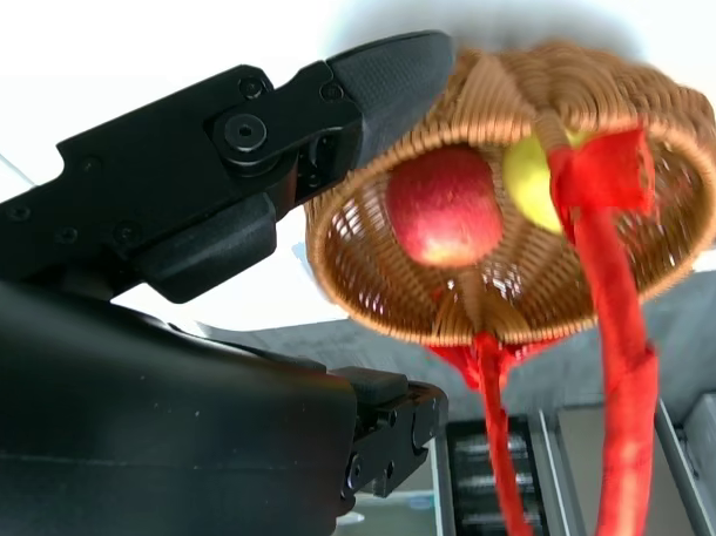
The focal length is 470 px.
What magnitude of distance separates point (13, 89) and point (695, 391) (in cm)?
263.6

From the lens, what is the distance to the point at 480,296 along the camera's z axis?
0.967ft

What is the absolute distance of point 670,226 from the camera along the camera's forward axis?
0.226m

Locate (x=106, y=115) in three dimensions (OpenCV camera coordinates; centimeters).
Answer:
(-14.1, -8.5, 25.6)

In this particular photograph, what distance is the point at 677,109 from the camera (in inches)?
6.59

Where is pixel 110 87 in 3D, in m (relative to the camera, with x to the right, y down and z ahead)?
(-0.131, -0.096, 0.242)

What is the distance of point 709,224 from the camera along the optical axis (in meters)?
0.205

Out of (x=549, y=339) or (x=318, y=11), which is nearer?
(x=318, y=11)

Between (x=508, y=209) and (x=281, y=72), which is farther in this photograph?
(x=508, y=209)

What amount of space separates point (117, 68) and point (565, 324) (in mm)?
278

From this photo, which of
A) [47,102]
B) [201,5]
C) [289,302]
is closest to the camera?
[201,5]

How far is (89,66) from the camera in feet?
0.762

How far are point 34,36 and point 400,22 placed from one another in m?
0.176

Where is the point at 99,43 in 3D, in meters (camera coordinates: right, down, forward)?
(-0.127, -0.110, 0.223)

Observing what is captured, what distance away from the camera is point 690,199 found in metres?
0.208

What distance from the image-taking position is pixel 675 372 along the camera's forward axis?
1.919 meters

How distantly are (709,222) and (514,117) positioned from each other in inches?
4.65

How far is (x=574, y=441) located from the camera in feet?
7.554

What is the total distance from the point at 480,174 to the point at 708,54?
130 millimetres

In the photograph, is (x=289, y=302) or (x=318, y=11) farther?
(x=289, y=302)

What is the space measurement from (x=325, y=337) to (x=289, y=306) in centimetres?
124.4

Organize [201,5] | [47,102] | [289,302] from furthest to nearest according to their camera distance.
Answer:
1. [289,302]
2. [47,102]
3. [201,5]

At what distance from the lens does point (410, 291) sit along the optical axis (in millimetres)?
297
